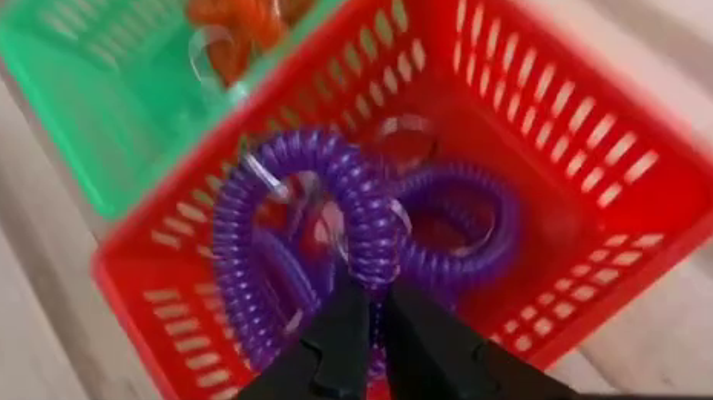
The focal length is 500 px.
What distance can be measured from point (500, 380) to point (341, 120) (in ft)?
0.45

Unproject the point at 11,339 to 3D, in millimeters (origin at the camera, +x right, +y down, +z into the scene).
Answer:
(-171, 69, 235)

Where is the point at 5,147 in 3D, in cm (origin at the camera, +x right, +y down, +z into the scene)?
(-19.1, -2.8, 26.0)

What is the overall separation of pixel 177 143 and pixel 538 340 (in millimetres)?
173

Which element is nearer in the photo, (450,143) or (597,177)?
(597,177)

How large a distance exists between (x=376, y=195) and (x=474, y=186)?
3.14 inches

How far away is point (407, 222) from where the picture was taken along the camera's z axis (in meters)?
0.18

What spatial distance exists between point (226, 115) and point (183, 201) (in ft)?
0.11

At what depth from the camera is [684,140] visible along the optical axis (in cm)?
12.0

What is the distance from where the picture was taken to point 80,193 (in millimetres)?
240

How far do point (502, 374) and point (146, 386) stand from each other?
191mm

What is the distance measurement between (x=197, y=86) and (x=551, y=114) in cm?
15.5

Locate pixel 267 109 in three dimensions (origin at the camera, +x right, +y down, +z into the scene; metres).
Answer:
(-0.029, -0.029, 0.159)

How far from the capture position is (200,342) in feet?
0.55

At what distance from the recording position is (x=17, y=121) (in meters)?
0.26

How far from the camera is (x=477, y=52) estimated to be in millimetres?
168

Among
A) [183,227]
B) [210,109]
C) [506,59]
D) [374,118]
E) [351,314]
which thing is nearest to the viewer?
[351,314]

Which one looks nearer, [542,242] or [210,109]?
[542,242]

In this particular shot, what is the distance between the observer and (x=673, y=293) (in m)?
0.17

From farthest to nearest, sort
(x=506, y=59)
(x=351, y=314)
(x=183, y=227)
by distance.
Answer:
(x=183, y=227)
(x=506, y=59)
(x=351, y=314)

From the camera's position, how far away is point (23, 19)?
0.640 ft

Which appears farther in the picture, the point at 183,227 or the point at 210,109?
the point at 210,109

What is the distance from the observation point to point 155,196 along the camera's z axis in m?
0.16
